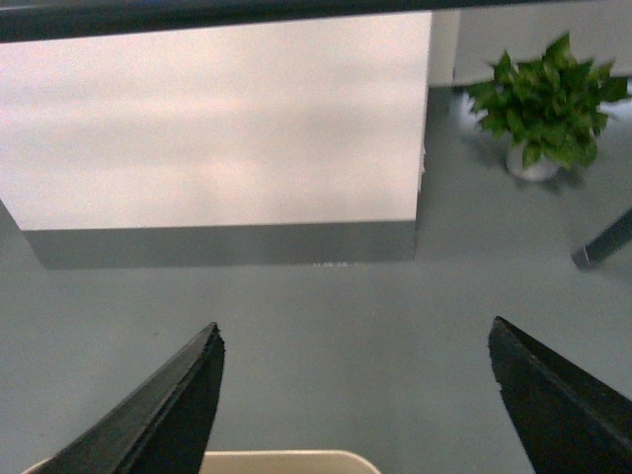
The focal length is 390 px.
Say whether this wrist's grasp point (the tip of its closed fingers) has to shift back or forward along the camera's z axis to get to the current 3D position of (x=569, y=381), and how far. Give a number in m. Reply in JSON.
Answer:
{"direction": "back", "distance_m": 0.026}

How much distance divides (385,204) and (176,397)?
0.773 meters

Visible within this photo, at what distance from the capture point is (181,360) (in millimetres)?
82

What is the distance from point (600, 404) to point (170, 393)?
7.7 centimetres

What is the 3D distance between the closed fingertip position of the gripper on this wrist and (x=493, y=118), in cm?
107.5

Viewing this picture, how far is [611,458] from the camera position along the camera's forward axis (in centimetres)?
6.4

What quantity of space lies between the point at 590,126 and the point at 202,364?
1.107m

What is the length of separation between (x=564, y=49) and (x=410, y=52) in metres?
0.528

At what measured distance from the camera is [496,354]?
97 millimetres

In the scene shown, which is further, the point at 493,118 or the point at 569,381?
the point at 493,118

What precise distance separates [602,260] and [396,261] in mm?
414

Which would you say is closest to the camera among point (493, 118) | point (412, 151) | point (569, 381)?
point (569, 381)

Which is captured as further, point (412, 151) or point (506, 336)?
point (412, 151)

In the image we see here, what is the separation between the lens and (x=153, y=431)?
0.065 m

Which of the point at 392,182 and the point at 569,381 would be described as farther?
the point at 392,182

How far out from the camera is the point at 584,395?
0.231 ft

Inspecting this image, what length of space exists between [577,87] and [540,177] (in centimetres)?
26.4

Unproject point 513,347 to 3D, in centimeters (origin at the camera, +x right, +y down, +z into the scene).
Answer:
(4.5, 2.4, 8.9)

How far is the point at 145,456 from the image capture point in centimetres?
6.3

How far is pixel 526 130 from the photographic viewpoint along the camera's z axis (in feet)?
3.188

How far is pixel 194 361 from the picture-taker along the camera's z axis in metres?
0.081

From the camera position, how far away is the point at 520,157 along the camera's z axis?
1083 mm

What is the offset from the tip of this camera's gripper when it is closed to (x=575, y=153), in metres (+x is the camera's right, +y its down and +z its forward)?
(0.624, -0.238, 0.851)

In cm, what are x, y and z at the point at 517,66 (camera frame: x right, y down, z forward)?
(50.1, -43.6, 96.9)

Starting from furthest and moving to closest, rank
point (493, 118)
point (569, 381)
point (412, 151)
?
point (493, 118) > point (412, 151) > point (569, 381)

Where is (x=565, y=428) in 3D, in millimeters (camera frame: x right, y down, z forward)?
(47, 35, 74)
